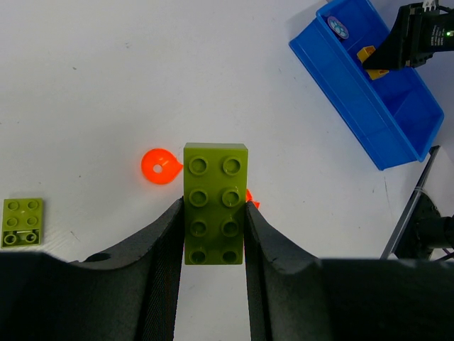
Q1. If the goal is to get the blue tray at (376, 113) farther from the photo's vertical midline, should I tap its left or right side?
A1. Left

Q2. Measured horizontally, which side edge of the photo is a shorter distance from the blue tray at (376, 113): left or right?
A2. Right

